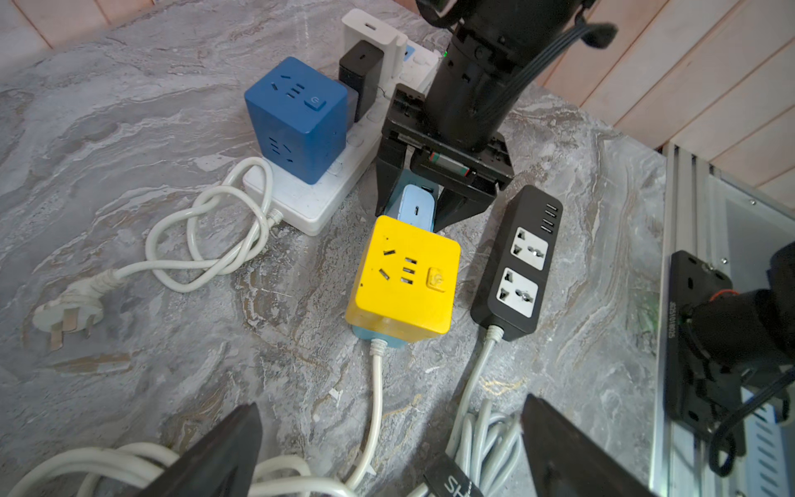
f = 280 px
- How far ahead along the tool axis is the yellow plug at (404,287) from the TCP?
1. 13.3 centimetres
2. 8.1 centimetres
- 2. 8.1 centimetres
